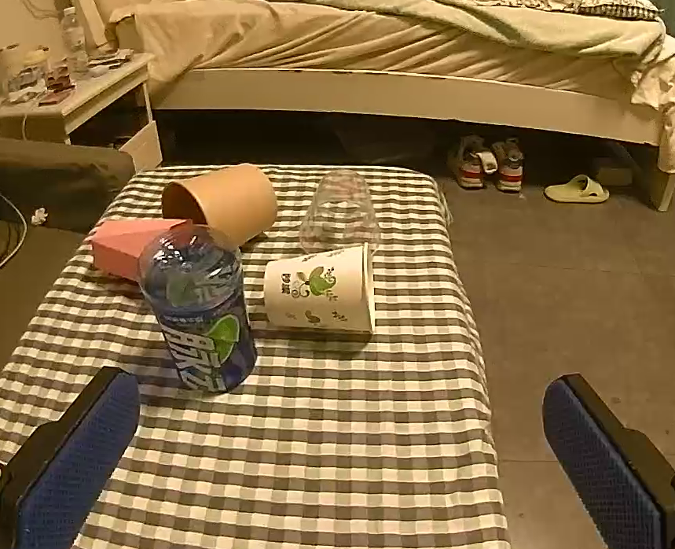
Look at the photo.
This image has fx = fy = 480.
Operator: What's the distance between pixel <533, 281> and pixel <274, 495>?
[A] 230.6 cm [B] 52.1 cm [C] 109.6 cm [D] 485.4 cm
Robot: [C]
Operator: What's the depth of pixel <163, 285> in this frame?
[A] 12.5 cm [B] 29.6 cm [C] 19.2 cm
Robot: [B]
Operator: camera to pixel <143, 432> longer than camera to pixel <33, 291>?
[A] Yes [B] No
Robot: [B]
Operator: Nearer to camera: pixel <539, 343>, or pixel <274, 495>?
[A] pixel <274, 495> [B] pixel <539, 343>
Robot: [A]
